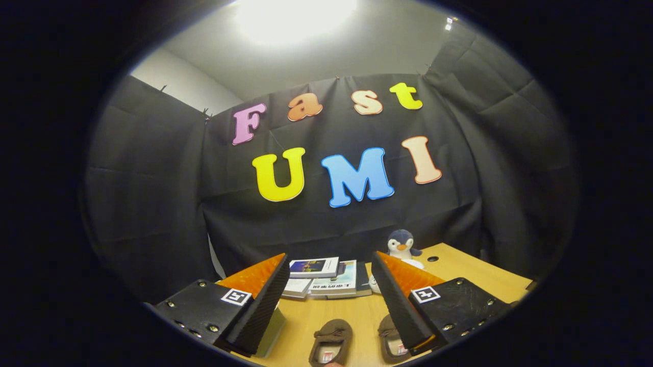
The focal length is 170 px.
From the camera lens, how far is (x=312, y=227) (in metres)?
0.886

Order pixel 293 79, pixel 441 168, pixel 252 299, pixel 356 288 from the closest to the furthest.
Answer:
pixel 252 299, pixel 356 288, pixel 441 168, pixel 293 79

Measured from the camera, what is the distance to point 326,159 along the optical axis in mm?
908

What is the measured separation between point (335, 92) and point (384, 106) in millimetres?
347

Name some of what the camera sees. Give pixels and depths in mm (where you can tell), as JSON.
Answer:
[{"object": "toy penguin", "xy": [401, 244], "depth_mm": 555}, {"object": "table", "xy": [458, 270], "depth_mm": 423}, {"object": "ceiling light", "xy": [293, 18]}]

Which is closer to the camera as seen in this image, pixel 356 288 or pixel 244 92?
pixel 356 288

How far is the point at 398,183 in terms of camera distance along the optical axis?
2.794ft

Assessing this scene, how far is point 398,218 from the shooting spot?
2.718 feet

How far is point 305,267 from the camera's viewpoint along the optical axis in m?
0.628

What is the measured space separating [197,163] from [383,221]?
1.271 meters

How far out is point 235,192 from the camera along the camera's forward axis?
93.2 centimetres

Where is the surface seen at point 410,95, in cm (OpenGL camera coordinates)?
(55.0, 75.6, -89.5)

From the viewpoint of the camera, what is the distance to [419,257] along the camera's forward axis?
25.68 inches

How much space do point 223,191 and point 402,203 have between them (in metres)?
1.091

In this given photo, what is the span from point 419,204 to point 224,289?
0.916 metres

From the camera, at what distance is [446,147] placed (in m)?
0.810

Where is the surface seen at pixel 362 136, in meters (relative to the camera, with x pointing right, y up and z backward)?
(0.176, 0.347, -0.899)

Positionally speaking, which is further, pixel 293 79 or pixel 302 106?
pixel 293 79
